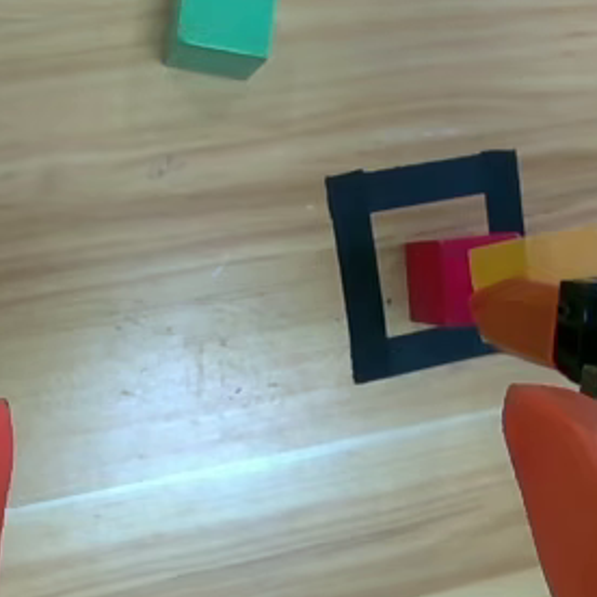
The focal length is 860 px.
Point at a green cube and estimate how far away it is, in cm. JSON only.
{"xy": [228, 9], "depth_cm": 35.6}
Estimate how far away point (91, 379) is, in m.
0.403
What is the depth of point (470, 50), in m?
0.420
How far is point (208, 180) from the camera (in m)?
0.403
